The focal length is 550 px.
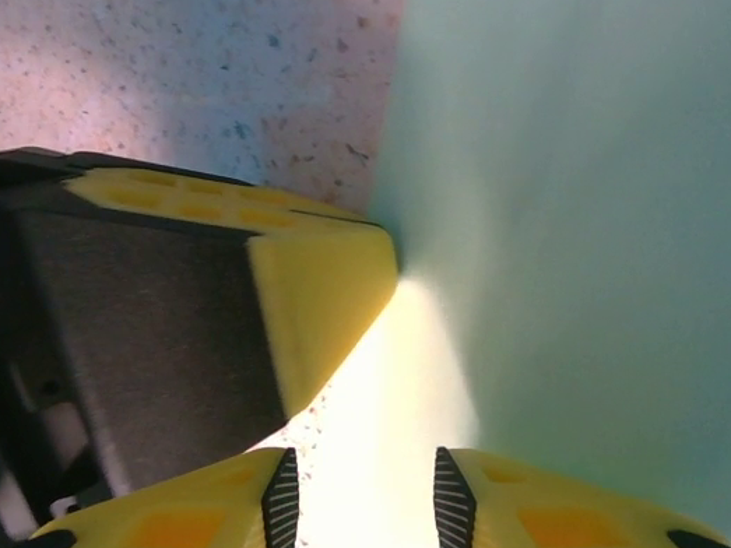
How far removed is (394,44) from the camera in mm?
105

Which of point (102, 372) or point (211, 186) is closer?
point (102, 372)

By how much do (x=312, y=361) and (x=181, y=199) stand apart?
3.8cm

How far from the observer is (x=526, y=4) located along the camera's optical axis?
0.088m

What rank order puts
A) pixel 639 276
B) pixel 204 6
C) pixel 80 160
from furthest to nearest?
pixel 204 6, pixel 80 160, pixel 639 276

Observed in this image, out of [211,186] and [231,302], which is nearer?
[231,302]

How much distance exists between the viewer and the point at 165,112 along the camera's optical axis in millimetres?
163

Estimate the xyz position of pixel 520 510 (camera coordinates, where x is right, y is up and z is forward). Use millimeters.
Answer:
(19, -29, 68)

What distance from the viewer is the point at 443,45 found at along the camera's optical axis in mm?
99

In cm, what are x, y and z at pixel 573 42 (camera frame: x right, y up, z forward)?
(3.3, 3.6, 8.5)

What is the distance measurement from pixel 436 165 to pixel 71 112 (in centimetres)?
16.2

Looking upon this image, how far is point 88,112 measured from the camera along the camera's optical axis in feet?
0.637

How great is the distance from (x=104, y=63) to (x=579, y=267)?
163 mm

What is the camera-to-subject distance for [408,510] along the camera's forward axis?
0.148 m

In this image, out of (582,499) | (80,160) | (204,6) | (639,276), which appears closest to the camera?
(582,499)

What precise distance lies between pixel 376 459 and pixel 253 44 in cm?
11.2

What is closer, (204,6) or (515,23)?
(515,23)

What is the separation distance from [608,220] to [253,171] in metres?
0.090

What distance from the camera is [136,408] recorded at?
0.293 feet

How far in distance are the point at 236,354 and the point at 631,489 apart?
7.8 cm

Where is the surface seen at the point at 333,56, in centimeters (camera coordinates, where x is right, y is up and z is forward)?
(-0.7, 4.6, 11.6)

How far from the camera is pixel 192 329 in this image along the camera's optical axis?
8.7 centimetres

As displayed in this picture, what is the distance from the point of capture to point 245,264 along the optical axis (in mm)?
86
